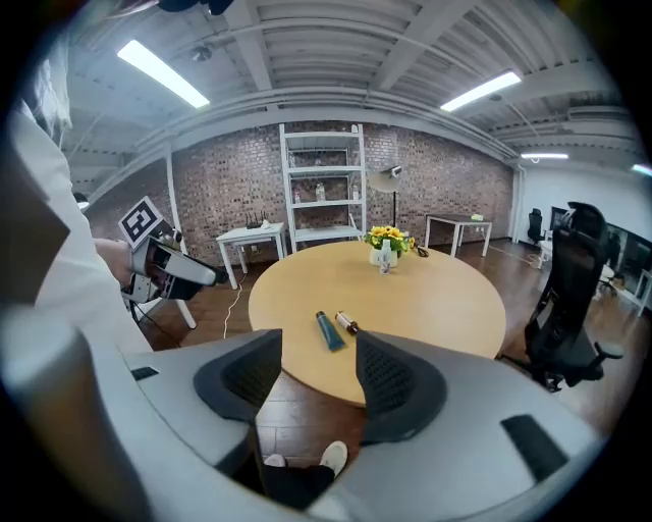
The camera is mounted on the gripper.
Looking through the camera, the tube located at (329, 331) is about 34 centimeters away.
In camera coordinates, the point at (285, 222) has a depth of 254 centimeters.
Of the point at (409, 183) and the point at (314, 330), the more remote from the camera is the point at (409, 183).
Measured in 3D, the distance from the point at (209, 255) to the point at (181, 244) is 58 centimeters.
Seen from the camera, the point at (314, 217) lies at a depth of 254 centimeters.
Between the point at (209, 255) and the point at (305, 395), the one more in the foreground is the point at (305, 395).
